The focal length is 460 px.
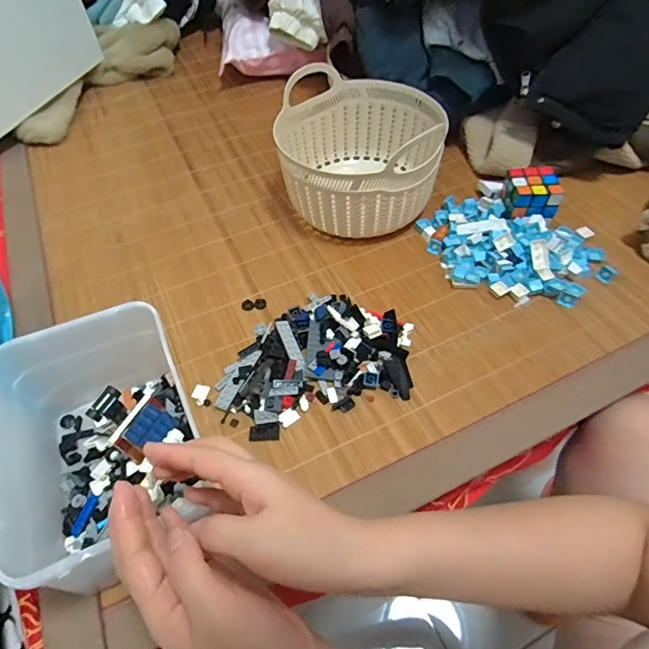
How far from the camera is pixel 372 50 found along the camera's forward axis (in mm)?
724

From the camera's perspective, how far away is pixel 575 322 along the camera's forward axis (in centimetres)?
55.8

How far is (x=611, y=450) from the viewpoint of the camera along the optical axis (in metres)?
0.498

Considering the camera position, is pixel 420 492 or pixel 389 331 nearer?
pixel 420 492

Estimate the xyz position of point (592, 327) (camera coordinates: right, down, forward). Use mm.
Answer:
(321, 4, 552)

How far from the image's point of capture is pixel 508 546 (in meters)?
0.285

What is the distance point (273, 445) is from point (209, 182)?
18.61 inches

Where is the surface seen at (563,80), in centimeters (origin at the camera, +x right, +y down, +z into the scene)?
(33.3, -34.0, 64.4)

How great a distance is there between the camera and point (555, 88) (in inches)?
25.56

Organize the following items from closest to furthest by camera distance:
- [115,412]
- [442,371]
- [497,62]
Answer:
[115,412], [442,371], [497,62]

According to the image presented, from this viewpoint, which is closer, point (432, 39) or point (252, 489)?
point (252, 489)

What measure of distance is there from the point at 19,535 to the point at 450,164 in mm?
727

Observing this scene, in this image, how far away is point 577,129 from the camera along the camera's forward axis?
2.200ft

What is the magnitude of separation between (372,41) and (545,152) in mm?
323

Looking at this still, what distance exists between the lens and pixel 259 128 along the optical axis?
82.9cm

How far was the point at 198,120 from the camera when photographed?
85.8 centimetres

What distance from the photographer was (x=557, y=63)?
0.636 meters

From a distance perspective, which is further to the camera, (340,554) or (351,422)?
(351,422)

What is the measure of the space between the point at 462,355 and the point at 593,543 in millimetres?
264

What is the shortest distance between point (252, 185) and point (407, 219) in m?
0.267

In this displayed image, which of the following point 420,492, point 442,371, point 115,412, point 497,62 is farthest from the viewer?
point 497,62

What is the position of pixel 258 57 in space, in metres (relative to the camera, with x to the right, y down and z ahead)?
(-0.128, -0.518, 0.895)

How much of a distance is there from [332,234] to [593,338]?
353mm
